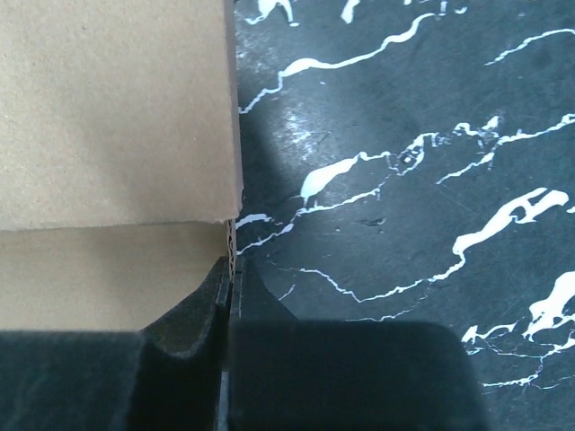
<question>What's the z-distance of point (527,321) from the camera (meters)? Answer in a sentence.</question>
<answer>Along the camera's viewing axis, point (527,321) is 0.194 m out.</answer>
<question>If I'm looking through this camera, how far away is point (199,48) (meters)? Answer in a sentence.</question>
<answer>From the lens, point (199,48) is about 0.087 m away.</answer>
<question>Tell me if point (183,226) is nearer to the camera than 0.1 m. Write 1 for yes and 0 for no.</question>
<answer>0</answer>
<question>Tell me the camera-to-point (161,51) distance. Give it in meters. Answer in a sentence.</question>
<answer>Measured from the camera, point (161,51) is 0.086 m away.</answer>
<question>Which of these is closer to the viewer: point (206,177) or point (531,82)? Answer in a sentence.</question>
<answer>The nearer to the camera, of point (206,177) and point (531,82), is point (206,177).</answer>
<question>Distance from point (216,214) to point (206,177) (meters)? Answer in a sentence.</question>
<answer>The straight-line distance between point (206,177) and point (216,214) is 0.009 m.</answer>
